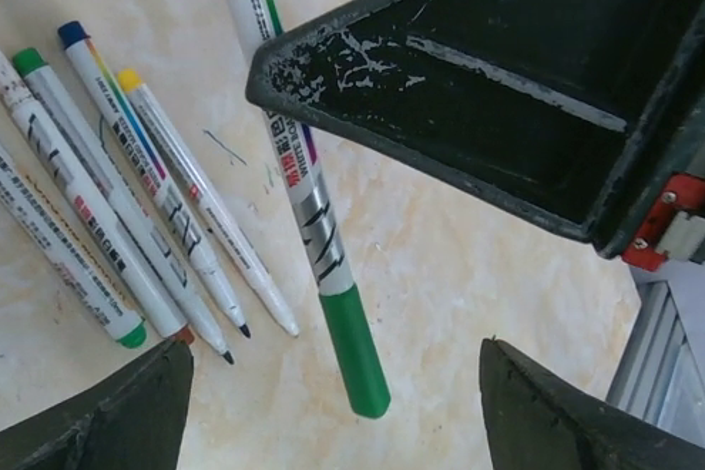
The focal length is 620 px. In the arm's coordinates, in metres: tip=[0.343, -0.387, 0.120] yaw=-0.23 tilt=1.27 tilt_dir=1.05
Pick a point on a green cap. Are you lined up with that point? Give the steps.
Green cap: pixel (359, 361)
Going straight down, the gripper lands at: (138, 388)
Offset right in the picture ≈ 0.021 m
Offset up in the picture ≈ 0.003 m
Picture right, in the arm's axes = (cos(yaw), sin(yaw)) = (cos(-0.23), sin(-0.23)) = (0.974, -0.228)
Picture up, in the arm's axes = (-sin(yaw), cos(yaw)) = (0.228, 0.974)
Move = offset right × picture right + offset up × picture up = 0.021 × (0.974, -0.228) + 0.003 × (0.228, 0.974) = (0.021, -0.002) m
New position = tip + move = (0.343, -0.387) + (0.021, -0.002) = (0.364, -0.389) m
Length of the move = √(0.021² + (-0.002)²) = 0.021 m
Lined up (within 0.02 m)? 0.021 ≥ 0.02, so no
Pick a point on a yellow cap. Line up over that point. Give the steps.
Yellow cap: pixel (128, 77)
Going straight down, the gripper lands at: (138, 388)
Offset right in the picture ≈ -0.022 m
Offset up in the picture ≈ 0.114 m
Picture right, in the arm's axes = (cos(yaw), sin(yaw)) = (cos(-0.23), sin(-0.23)) = (0.974, -0.228)
Picture up, in the arm's axes = (-sin(yaw), cos(yaw)) = (0.228, 0.974)
Move = offset right × picture right + offset up × picture up = -0.022 × (0.974, -0.228) + 0.114 × (0.228, 0.974) = (0.005, 0.116) m
New position = tip + move = (0.343, -0.387) + (0.005, 0.116) = (0.348, -0.271) m
Length of the move = √(0.005² + 0.116²) = 0.116 m
Lined up to begin with (within 0.02 m)? 0.116 ≥ 0.02, so no
